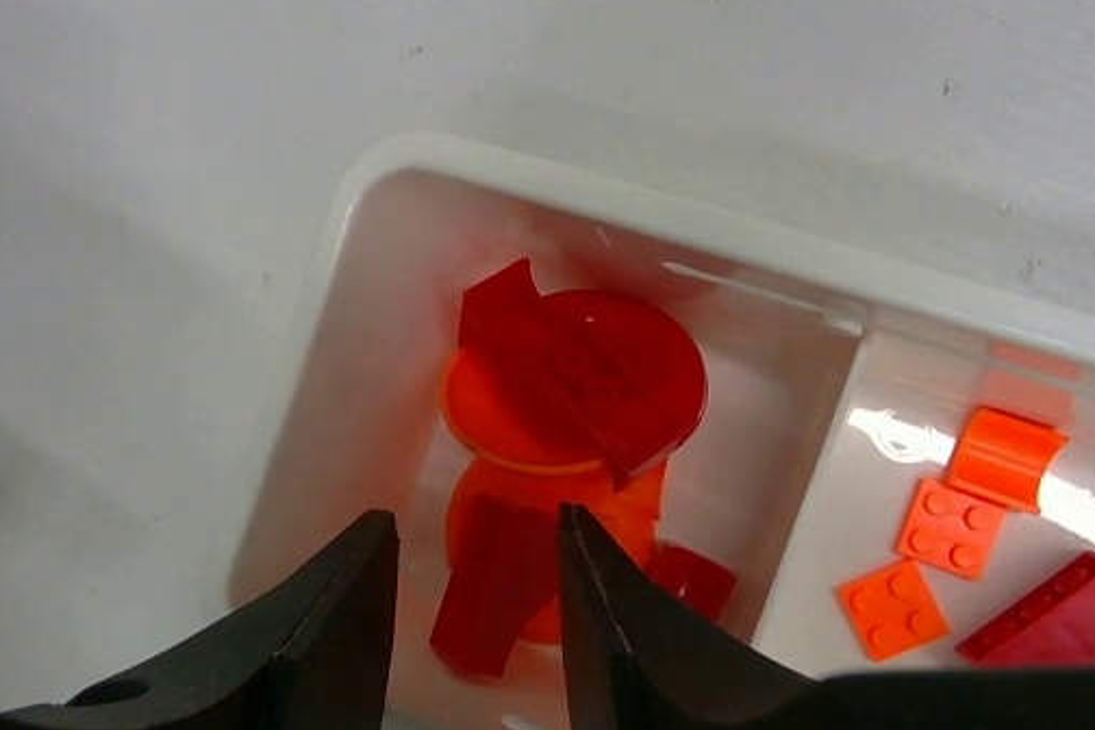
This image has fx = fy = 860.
**Question:** If you flipped this picture across its horizontal axis, on which side of the red lego seen at 702,583 would the small orange lego seen at 896,615 be: right or left? Return JSON.
**Answer:** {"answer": "right"}

**Question:** Reading the picture like a line of English text, which of the red lego seen at 702,583 or the small orange lego seen at 896,615 would you reach first? Return JSON.
**Answer:** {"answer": "the red lego"}

**Question:** If you had to point to where the long white plastic tray seen at 852,359 isn't, would you point right or left of centre? Return JSON.
**Answer:** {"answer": "left"}

